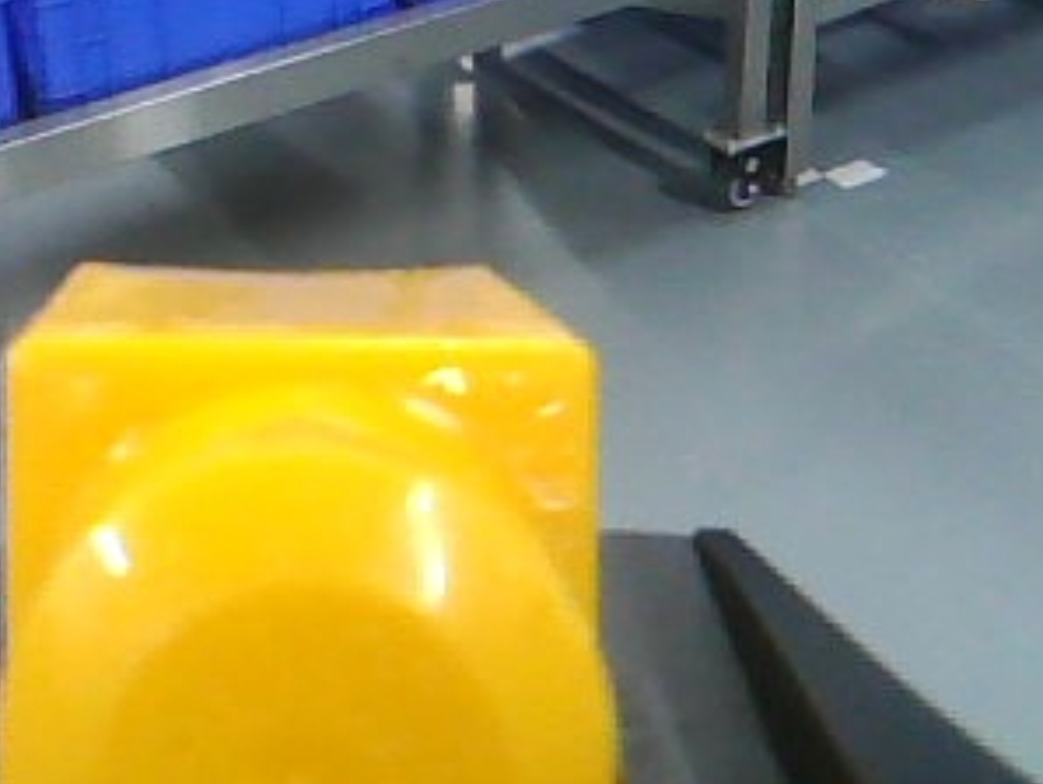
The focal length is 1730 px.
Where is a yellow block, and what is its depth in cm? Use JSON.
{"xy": [306, 768], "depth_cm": 7.8}
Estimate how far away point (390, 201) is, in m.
2.330
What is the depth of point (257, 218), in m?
2.313
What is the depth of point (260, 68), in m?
1.800
